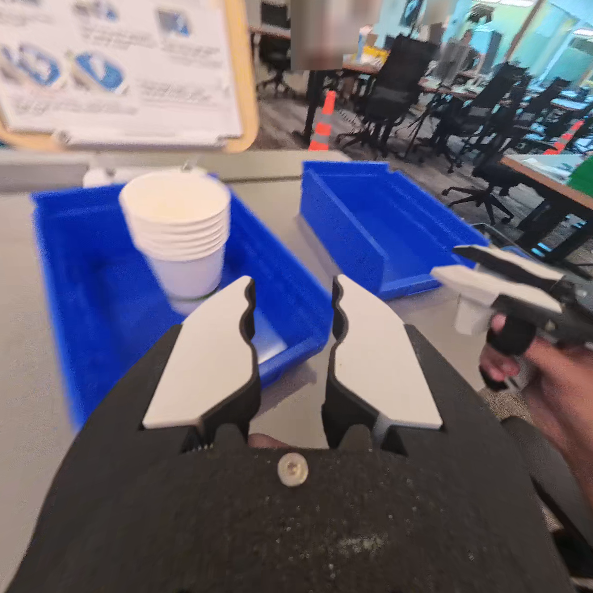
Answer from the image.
Q1. Pixel (397, 71) farther than pixel (102, 211) by (inches)?
A1. Pixel (397, 71) is farther by 76.8 in.

Q2. Who's farther from the camera here, pixel (234, 108) or pixel (274, 97)?
A2. My answer is pixel (274, 97).

Q3. Tell me the distance from the viewpoint to pixel (74, 28). Give it in inches.
A3. About 11.4 in.

Q4. Pixel (274, 97) is how far from pixel (397, 71) (inches)?
A4. Around 92.1 in, point to point.

Q5. Work out how far pixel (488, 286) is from the camera's viewpoint. Give it in inches.
A5. 8.0 in, roughly.

Q6. From the camera's point of view, is pixel (96, 399) more than 3 in away? True or false?
A6. True.

Q7. I'm wondering how far pixel (488, 286) is from pixel (102, 211). Give it in inches.
A7. It's about 16.8 in.

